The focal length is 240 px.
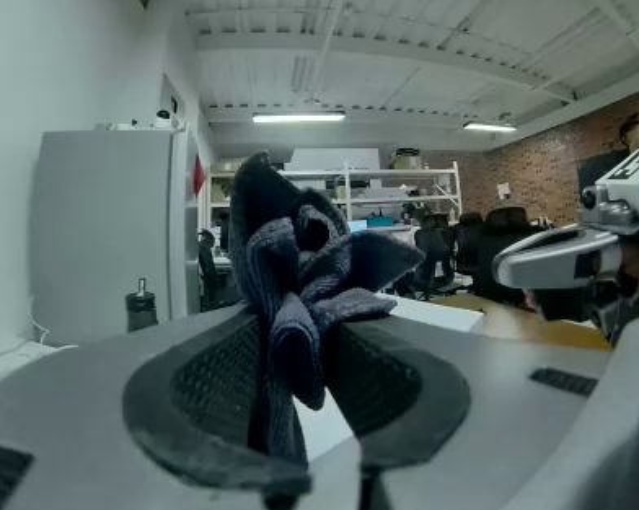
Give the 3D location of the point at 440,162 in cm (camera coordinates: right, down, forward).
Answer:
(268.7, -187.8, 485.3)

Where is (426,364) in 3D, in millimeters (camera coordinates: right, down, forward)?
(30, 32, 69)

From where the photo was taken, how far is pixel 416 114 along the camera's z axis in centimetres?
352.8

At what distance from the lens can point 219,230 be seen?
2.97 meters

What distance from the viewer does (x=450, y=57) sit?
195.3 centimetres

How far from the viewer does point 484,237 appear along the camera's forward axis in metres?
1.64

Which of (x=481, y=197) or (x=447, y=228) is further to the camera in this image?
(x=481, y=197)

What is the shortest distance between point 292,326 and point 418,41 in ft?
9.52

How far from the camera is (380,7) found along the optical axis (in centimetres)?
135.4

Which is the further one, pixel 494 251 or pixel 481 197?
pixel 481 197

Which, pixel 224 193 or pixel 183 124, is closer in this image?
pixel 183 124

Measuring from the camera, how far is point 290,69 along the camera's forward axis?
221.4cm

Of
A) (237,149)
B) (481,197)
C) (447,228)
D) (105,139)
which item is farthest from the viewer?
(481,197)

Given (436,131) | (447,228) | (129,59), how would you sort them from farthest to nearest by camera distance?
(436,131), (447,228), (129,59)

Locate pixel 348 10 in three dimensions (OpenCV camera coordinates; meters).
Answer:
(0.307, -1.950, 1.378)

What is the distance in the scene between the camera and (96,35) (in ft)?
1.93

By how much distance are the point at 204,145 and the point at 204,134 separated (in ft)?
0.58

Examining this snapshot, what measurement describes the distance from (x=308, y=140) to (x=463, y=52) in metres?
2.47

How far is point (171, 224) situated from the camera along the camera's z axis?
681 millimetres

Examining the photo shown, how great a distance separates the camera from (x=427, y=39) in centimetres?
177.1

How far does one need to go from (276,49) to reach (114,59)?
54.46 inches

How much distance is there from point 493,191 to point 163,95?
5.63 meters

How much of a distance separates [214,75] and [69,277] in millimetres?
2713
